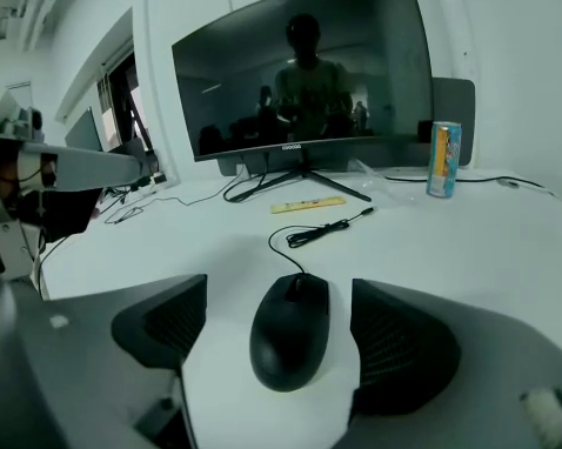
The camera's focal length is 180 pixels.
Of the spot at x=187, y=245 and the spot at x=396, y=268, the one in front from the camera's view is the spot at x=396, y=268.
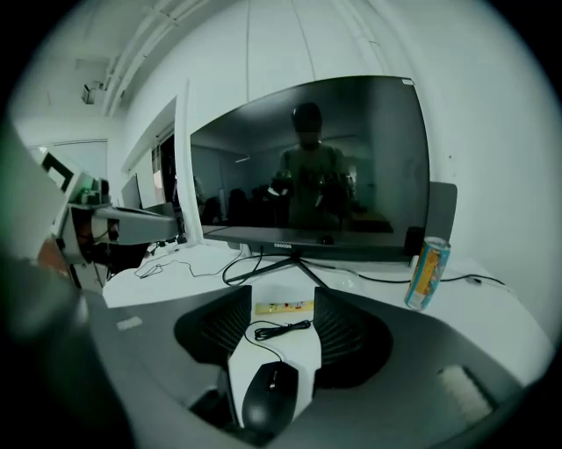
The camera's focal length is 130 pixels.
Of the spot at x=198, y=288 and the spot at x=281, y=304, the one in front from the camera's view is the spot at x=281, y=304.
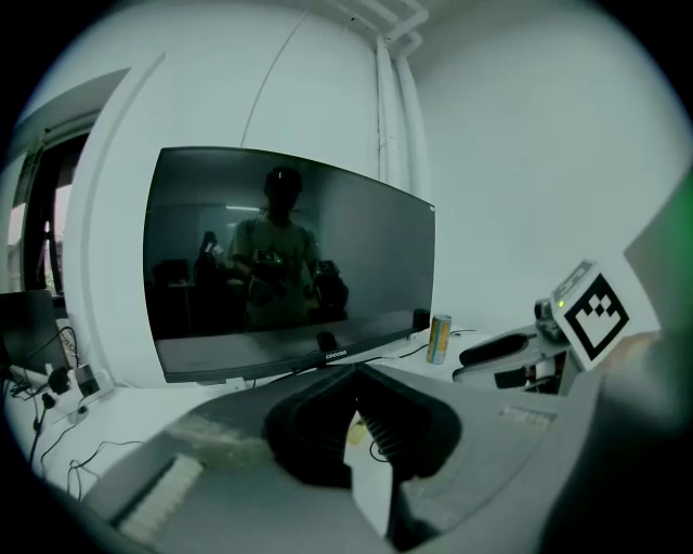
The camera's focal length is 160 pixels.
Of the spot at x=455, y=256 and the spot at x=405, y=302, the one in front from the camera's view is the spot at x=405, y=302.
